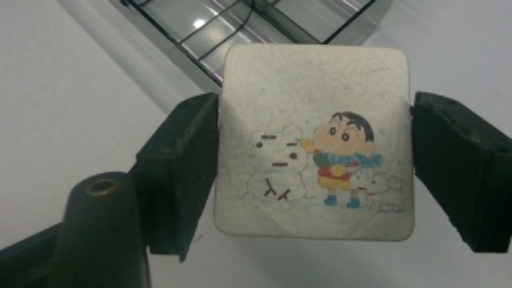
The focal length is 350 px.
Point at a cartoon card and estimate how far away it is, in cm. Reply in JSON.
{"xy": [315, 179], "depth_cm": 9.2}
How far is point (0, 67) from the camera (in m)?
0.199
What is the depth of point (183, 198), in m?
0.070
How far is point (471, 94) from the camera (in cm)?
20.8
